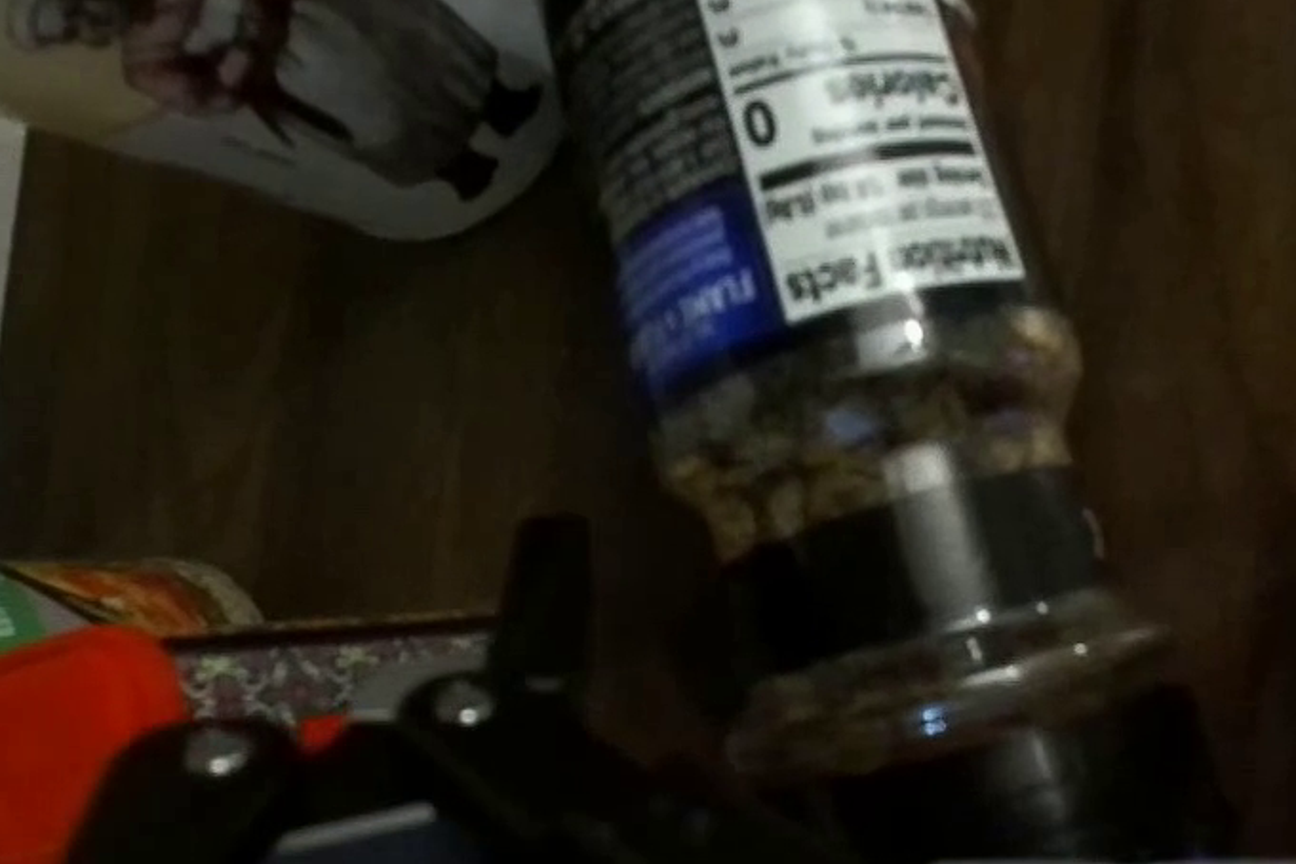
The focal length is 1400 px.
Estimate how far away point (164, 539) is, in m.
0.26
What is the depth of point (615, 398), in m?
0.22
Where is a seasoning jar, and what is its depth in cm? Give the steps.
Pixel: (855, 353)
Edges: (638, 376), (1040, 274)
Span in pixels = sqrt((1040 - 638)**2 + (376 - 274)**2) = 415 px
Physical span ~ 4.6 cm
Depth = focal length * physical span / span in pixels = 1400 * 4.6 / 415 = 15.5 cm
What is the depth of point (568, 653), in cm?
13.2
